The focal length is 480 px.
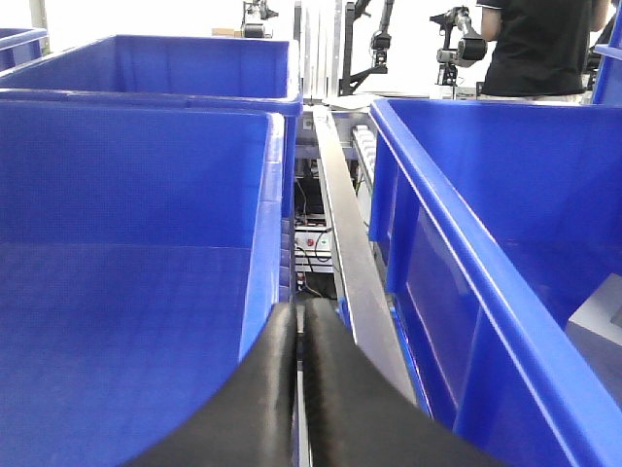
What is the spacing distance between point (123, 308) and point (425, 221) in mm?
272

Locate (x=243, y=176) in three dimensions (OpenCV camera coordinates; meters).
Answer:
(-0.056, -0.036, 0.489)

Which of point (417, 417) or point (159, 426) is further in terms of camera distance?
point (159, 426)

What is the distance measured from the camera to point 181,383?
355 mm

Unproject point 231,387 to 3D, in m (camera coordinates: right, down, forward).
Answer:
(-0.011, 0.029, 0.079)

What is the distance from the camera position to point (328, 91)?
2112 mm

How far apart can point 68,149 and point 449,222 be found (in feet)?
1.24

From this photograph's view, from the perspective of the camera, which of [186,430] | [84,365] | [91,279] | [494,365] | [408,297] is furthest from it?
[91,279]

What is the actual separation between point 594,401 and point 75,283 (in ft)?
1.43

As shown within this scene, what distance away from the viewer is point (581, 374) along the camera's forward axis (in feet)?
0.55

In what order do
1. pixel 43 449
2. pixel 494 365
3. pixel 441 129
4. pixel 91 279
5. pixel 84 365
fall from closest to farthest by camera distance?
pixel 494 365 → pixel 43 449 → pixel 84 365 → pixel 91 279 → pixel 441 129

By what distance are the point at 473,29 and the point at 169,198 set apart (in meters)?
1.52

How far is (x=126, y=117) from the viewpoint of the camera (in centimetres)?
46.3

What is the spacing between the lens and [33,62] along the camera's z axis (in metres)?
0.59

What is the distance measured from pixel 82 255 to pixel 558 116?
524 mm

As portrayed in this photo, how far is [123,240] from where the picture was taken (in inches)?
20.51

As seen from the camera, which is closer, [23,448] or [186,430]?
[186,430]

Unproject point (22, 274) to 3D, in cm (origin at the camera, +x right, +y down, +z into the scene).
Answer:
(-26.8, 6.2, 47.3)

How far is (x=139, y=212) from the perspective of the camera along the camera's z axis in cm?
50.7

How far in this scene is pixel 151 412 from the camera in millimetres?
332

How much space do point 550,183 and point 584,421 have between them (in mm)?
457

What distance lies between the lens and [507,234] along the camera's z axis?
57.6 centimetres

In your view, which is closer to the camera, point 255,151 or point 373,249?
point 255,151
